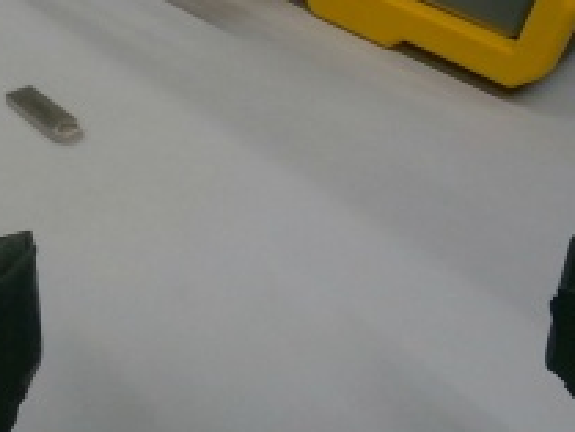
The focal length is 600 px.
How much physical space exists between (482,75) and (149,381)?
242mm

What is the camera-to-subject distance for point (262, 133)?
24.5 cm

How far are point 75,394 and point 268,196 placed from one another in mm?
99

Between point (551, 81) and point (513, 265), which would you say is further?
point (551, 81)

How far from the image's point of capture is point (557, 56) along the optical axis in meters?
0.28

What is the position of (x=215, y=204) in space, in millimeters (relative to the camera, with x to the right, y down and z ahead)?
(-25, -4, 206)

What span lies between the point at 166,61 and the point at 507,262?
0.17 metres

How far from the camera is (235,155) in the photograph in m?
0.23

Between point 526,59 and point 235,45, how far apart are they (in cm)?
13.6

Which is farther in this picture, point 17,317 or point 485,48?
point 485,48

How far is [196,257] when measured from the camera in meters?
0.19

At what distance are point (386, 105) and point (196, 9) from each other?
0.400 ft

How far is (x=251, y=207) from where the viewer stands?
0.682 ft

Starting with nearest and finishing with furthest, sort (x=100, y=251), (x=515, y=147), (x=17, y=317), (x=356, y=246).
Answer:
(x=17, y=317) < (x=100, y=251) < (x=356, y=246) < (x=515, y=147)

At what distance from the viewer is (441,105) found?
0.29m

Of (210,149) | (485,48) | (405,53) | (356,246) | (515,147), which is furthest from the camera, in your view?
(405,53)

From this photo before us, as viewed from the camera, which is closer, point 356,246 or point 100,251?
point 100,251

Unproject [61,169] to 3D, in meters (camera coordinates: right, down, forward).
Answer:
(-0.080, -0.017, 0.206)

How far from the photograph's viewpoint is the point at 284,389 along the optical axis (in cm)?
15.6

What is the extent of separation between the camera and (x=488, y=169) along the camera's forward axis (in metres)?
0.25

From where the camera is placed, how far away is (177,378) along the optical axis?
0.498ft

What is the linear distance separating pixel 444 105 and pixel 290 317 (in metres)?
0.15

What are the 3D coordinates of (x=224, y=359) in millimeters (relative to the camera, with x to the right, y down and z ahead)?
(-17, 38, 159)
